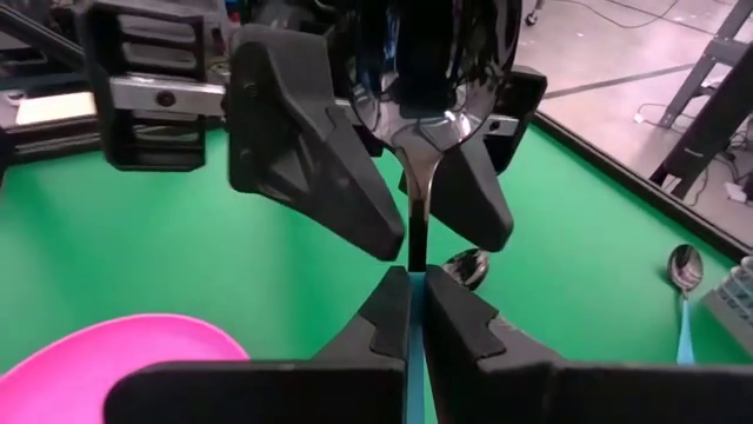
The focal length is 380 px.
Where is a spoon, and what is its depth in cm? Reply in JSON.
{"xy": [466, 266], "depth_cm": 37.2}
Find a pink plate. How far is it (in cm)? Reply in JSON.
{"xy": [55, 386], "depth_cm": 27.1}
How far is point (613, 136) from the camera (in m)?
2.386
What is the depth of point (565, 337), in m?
0.351
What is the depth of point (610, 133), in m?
2.395
